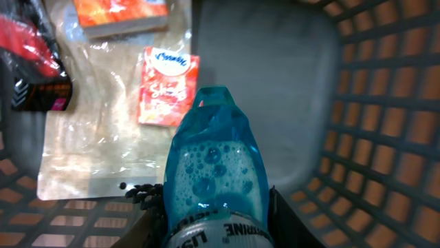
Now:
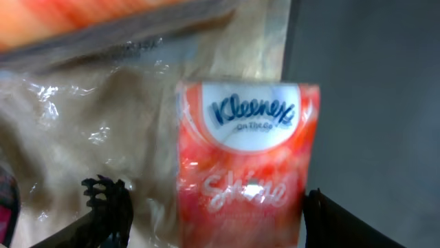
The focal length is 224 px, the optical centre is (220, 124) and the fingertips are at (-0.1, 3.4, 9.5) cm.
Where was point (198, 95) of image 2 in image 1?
[150, 50]
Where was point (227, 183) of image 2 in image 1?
[159, 88]
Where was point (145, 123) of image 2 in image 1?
[129, 68]
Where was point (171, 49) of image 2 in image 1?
[142, 38]
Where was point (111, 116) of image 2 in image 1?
[116, 61]
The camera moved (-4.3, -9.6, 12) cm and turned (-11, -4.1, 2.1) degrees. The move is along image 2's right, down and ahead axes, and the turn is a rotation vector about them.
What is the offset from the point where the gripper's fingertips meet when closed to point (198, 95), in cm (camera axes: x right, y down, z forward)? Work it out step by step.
In image 1: (150, 50)
Lens distortion: small
Without the rotation = (150, 50) rotated by (11, 4.1, -2.1) degrees = (158, 3)
Disparity in y = 3 - 95 = -92 px
Pixels from centre = 3 - 124 = -121 px
Depth = (focal length * move down - pixels from centre * move ahead) / disparity = (224 * (-9.6) - (-121) * 12) / (-92) = (-2150.4 - (-1452)) / (-92) = -698.4 / (-92) = 7.6 cm
Right of the camera = (x - centre x) * depth / focal length = (198 - 220) * 7.6 / 224 = -0.7 cm
Down from the camera = (y - centre y) * depth / focal length = (95 - 124) * 7.6 / 224 = -1.0 cm
Offset = (right, down, depth) - fingertips = (-0.7, -1.0, 7.6) - (-0.1, 3.4, 9.5) = (-0.6, -4.4, -1.9) cm
If I closed now, would that point be between the fingertips? no
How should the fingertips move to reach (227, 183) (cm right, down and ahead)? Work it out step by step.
In image 1: (159, 88)
Lens distortion: small
Without the rotation = (159, 88) rotated by (11, 4.1, -2.1) degrees = (171, 45)
Disparity in y = 45 - 183 = -138 px
Pixels from centre = 45 - 124 = -79 px
Depth = (focal length * move down - pixels from centre * move ahead) / disparity = (224 * (-9.6) - (-79) * 12) / (-138) = (-2150.4 - (-948)) / (-138) = -1202.4 / (-138) = 8.7 cm
Right of the camera = (x - centre x) * depth / focal length = (227 - 220) * 8.7 / 224 = 0.3 cm
Down from the camera = (y - centre y) * depth / focal length = (183 - 124) * 8.7 / 224 = 2.3 cm
Offset = (right, down, depth) - fingertips = (0.3, 2.3, 8.7) - (-0.1, 3.4, 9.5) = (0.4, -1.1, -0.8) cm
If I closed now, would that point be between the fingertips? maybe
